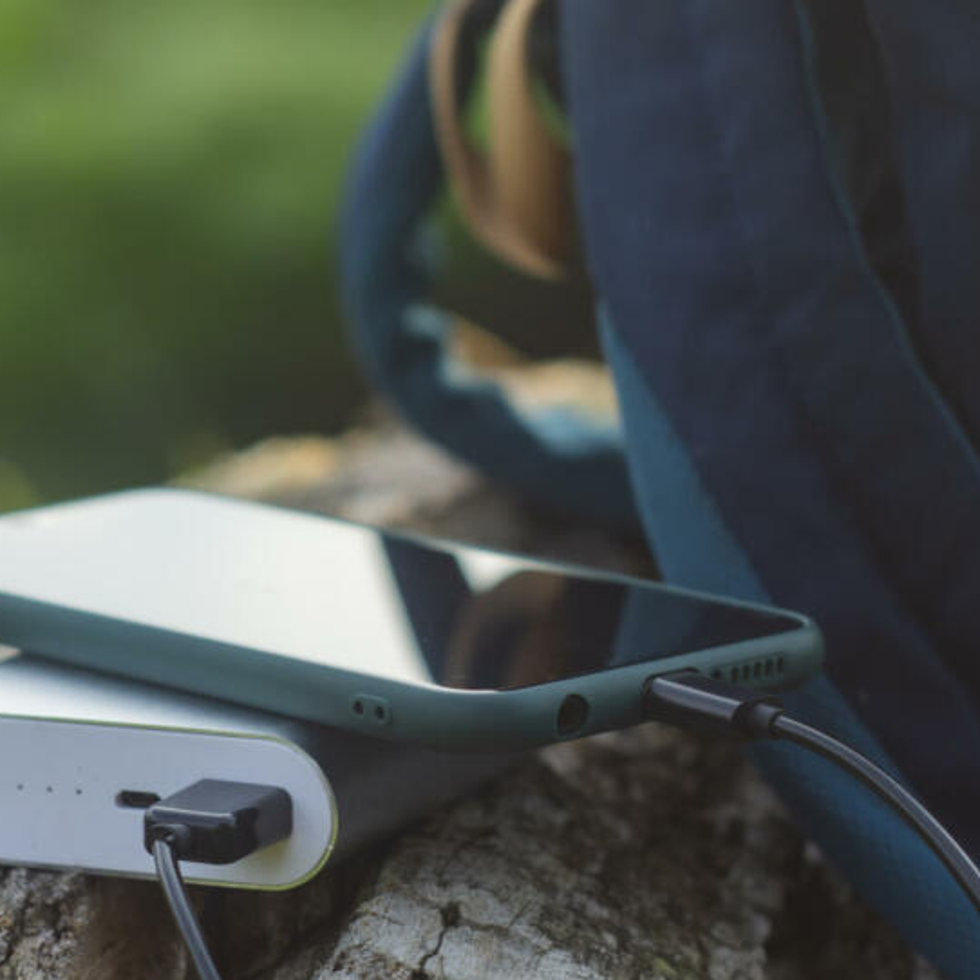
Query: Compute the depth of the surface at <635, 212> in camera coordinates.
Result: about 41.6 centimeters
Query: How far does the camera sit from the green phone case?
Result: about 34.9 centimeters
Query: How far does the camera sit from the black usb connector at <219, 821>?
Result: about 33.7 centimeters
Query: Please tell me whether the surface at <845, 546> or the surface at <534, 245> is farther from the camera.
Result: the surface at <534, 245>
Query: Does the gap between the lens and the smartphone exceed 28 centimeters? Reply YES or NO.
Result: YES
Query: How far does the camera sit from the white power bank?
Result: about 35.9 centimeters
Query: What's the distance from my viewpoint to the surface at <890, 433>?
Result: about 39.0 centimeters
